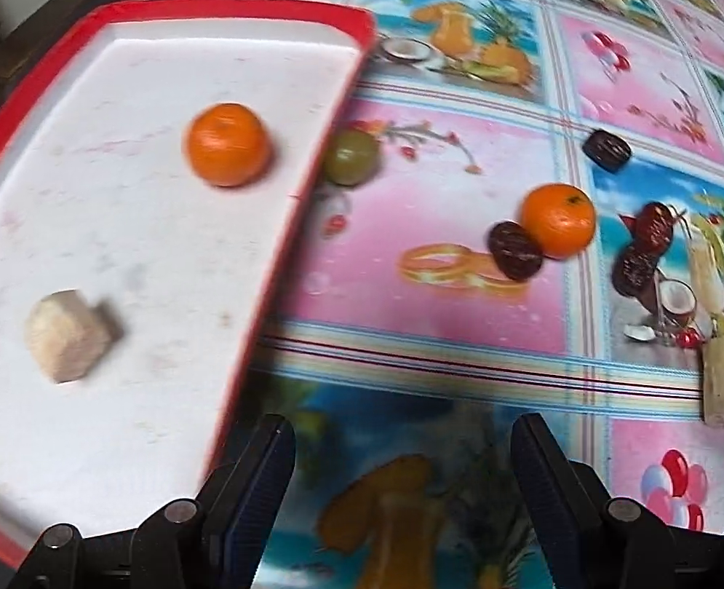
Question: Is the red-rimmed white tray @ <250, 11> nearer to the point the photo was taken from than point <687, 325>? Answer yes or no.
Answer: No.

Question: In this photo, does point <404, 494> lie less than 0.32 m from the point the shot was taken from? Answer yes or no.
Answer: Yes.

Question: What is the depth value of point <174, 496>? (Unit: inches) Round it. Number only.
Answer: 6

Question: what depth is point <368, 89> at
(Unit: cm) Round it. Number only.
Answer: 23

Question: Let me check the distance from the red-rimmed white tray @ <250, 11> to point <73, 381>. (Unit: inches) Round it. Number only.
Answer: 9

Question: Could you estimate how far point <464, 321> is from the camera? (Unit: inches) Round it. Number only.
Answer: 7

